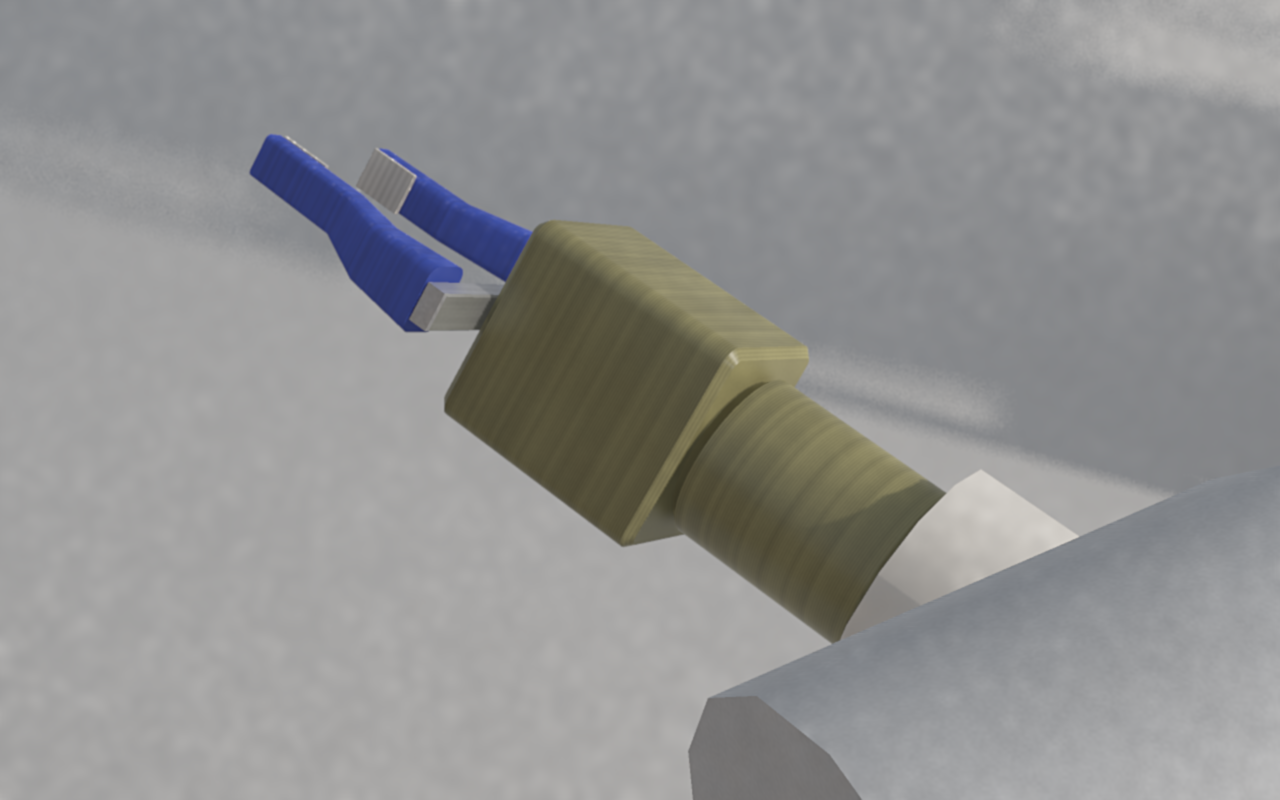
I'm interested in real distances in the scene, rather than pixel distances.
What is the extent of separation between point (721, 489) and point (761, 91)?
2.138 feet

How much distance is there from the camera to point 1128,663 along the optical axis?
0.865ft

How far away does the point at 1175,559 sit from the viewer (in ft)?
0.920

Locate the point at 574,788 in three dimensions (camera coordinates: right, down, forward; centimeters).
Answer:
(-2.5, 14.6, 79.2)

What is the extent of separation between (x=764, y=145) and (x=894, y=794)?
0.837 m

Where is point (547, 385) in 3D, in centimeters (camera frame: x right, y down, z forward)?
(-2.2, -0.3, 49.1)

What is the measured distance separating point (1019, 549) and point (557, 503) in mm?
459

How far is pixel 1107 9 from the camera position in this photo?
1158 mm

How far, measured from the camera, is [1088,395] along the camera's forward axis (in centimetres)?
94.5

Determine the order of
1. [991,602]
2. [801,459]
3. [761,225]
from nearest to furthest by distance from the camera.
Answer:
[991,602], [801,459], [761,225]

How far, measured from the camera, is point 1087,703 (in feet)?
0.851

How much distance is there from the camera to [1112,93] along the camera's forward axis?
3.621 feet

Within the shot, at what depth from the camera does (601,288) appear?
1.587 ft

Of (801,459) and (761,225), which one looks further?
(761,225)

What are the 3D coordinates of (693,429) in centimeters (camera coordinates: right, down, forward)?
(1.2, 0.7, 47.6)

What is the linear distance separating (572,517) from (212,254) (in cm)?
24.0

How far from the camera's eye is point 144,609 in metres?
0.848

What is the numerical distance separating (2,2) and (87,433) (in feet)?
1.115

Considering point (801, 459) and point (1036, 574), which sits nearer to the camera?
point (1036, 574)

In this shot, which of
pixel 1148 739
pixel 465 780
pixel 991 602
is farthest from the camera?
pixel 465 780

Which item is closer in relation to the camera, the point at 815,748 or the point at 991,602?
the point at 815,748

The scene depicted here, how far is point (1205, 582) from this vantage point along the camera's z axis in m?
0.273

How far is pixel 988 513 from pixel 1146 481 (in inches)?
18.74
